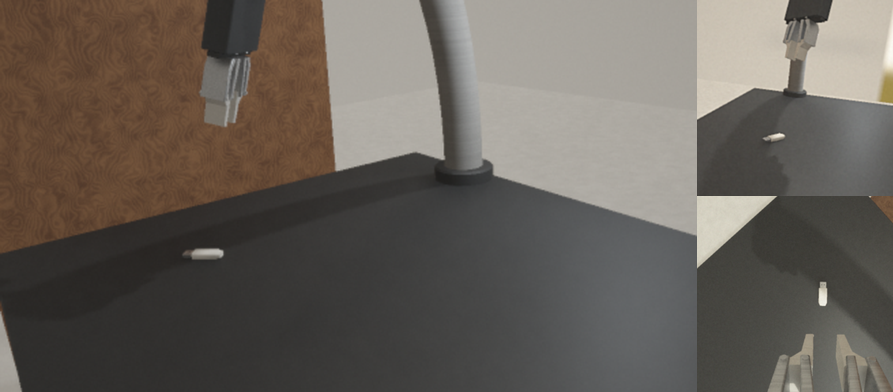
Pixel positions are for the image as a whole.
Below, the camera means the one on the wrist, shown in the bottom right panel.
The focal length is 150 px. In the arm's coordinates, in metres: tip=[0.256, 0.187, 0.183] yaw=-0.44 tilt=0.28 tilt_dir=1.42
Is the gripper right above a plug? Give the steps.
Plug: at (823, 294)
Spot straight below the gripper: (826, 313)
Gap right in the image ≈ -0.008 m
Gap up in the image ≈ 0.040 m
Image right, in the arm's axes = (cos(yaw), sin(yaw)) = (cos(-0.44), sin(-0.44)) = (0.905, -0.426)
Image up, in the arm's axes = (-sin(yaw), cos(yaw)) = (0.426, 0.905)
Move = gap right × image right + gap up × image up = -0.008 × (0.905, -0.426) + 0.040 × (0.426, 0.905) = (0.010, 0.040) m
Target = tip + move = (0.256, 0.187) + (0.010, 0.040) = (0.266, 0.227) m
Length of the move = √(0.010² + 0.040²) = 0.041 m
Lined up (within 0.02 m)? 0.041 ≥ 0.02, so no
